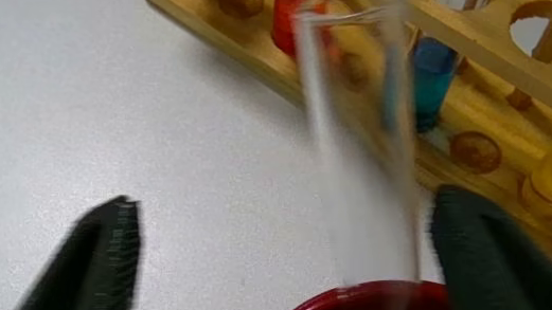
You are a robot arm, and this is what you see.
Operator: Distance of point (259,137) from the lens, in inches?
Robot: 11.3 inches.
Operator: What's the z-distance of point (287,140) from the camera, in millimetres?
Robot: 288 millimetres.
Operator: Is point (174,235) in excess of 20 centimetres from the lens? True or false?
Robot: True.
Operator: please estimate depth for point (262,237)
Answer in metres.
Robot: 0.265 metres.
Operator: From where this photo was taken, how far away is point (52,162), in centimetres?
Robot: 27.9 centimetres.
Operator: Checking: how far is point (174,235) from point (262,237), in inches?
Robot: 1.3 inches.
